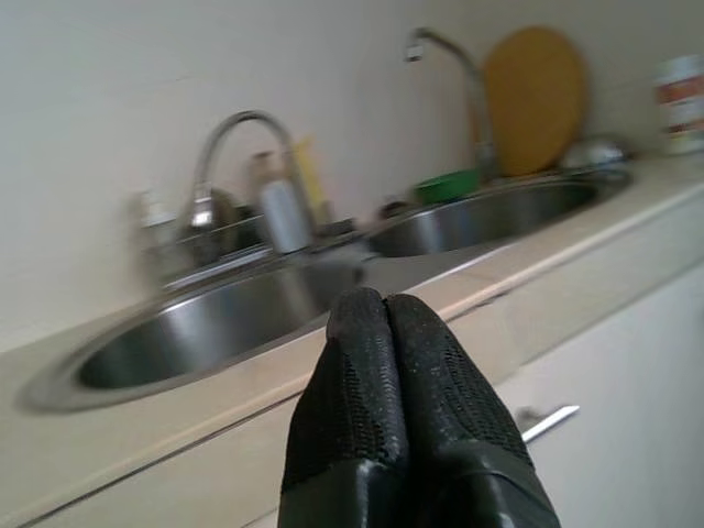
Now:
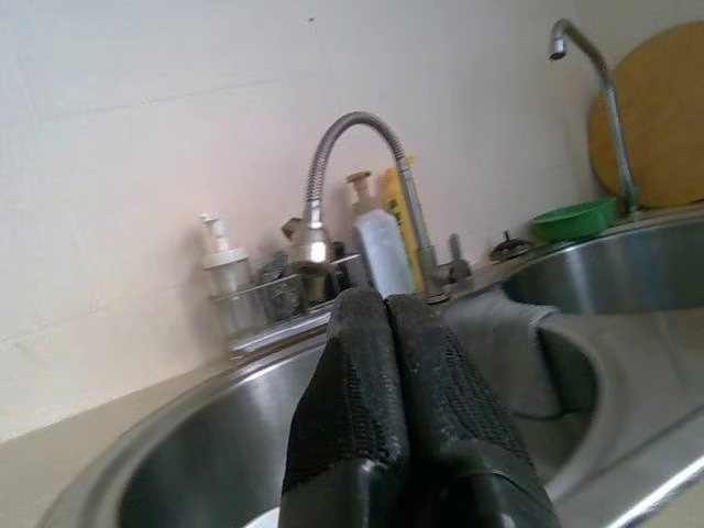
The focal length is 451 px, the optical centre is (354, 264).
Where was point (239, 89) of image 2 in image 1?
[162, 85]
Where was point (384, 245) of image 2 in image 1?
[284, 208]
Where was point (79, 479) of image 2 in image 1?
[52, 365]
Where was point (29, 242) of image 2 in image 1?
[0, 210]
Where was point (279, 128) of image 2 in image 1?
[197, 115]
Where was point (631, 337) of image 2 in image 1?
[395, 272]
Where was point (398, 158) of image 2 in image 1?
[285, 143]
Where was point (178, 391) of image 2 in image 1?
[123, 317]
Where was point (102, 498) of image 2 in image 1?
[67, 372]
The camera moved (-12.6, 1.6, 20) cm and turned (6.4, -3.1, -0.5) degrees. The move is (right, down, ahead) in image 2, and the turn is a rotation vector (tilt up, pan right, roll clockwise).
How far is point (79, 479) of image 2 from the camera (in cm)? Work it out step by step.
In image 1: (52, 365)
Lens distortion: small
Corrected for the turn = (52, 365) rotated by (-6.4, 3.1, 0.5) degrees = (76, 412)
Parallax in y = 412 - 479 = -67 px
Pixels from centre = 412 - 264 = 148 px
Depth = (focal length × move down - pixels from centre × move ahead) / parallax = (451 × 1.6 - 148 × 20) / (-67) = (721.6 - 2960) / (-67) = -2238.4 / (-67) = 33.4 cm
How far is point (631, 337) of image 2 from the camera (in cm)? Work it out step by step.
In image 1: (395, 272)
Lens distortion: small
Corrected for the turn = (395, 272) rotated by (-6.4, 3.1, 0.5) degrees = (420, 323)
Parallax in x = 420 - 631 = -211 px
Pixels from centre = 420 - 354 = 66 px
Depth = (focal length × move right - pixels from centre × move ahead) / parallax = (451 × (-12.6) - 66 × 20) / (-211) = (-5682.6 - 1320) / (-211) = -7002.6 / (-211) = 33.2 cm
